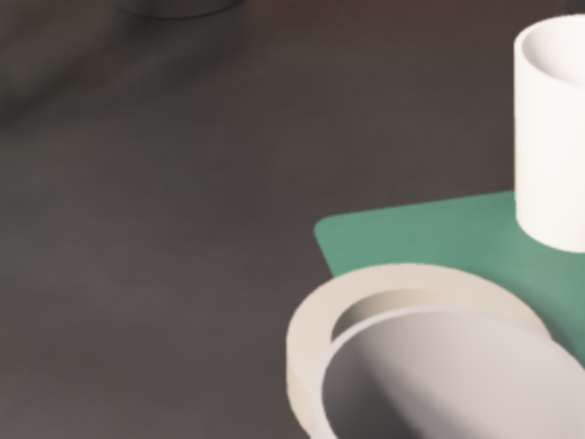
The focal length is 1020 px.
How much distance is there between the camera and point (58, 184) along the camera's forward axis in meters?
0.596

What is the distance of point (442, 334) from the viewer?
349 mm

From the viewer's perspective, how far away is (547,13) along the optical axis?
78.2cm

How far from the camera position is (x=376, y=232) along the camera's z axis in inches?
21.89

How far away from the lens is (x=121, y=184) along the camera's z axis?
0.596 metres
